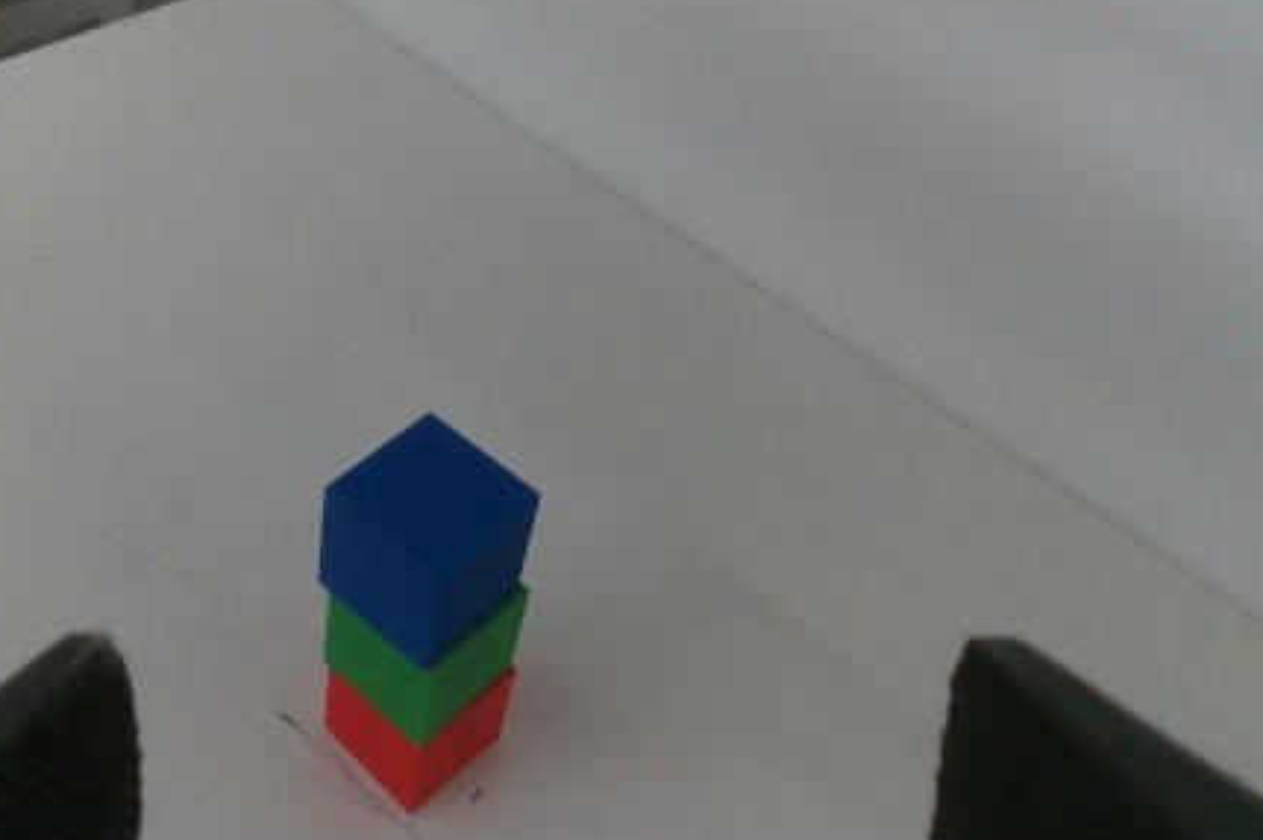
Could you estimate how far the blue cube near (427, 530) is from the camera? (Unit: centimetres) 40.8 cm
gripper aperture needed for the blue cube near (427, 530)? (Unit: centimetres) 6.7 cm
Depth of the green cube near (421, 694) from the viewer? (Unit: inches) 17.4 in
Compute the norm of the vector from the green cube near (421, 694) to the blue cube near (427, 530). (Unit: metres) 0.069 m
